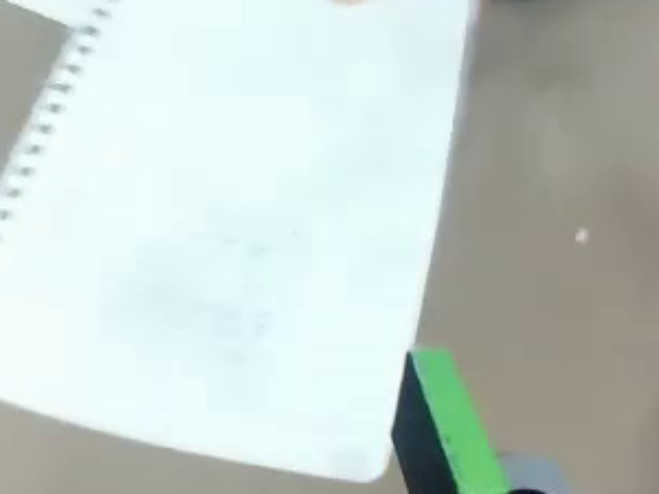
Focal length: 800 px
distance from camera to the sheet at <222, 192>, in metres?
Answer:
Maybe 0.244 metres.
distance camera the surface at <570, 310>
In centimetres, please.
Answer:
Around 42.7 centimetres.
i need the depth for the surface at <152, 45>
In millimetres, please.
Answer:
Somewhere near 260 millimetres.
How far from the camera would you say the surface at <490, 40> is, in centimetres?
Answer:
It's roughly 42.4 centimetres from the lens.
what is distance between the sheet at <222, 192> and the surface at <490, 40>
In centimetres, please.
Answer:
I get 23.8 centimetres.
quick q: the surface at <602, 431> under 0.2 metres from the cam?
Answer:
no
